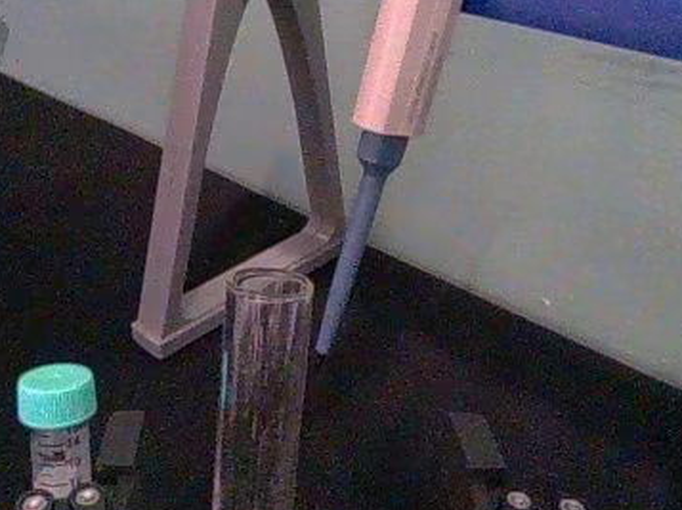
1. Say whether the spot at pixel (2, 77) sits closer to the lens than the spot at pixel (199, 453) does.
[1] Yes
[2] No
2
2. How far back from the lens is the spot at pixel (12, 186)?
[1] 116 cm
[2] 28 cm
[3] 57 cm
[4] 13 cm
3
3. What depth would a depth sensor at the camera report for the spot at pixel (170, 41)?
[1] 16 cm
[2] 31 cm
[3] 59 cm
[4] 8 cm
3
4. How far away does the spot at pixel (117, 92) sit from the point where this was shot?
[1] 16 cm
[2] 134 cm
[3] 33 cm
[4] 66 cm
4
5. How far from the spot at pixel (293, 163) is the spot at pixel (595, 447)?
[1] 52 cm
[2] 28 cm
2
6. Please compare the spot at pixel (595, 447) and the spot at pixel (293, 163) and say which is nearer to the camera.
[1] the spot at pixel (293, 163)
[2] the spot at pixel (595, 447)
2
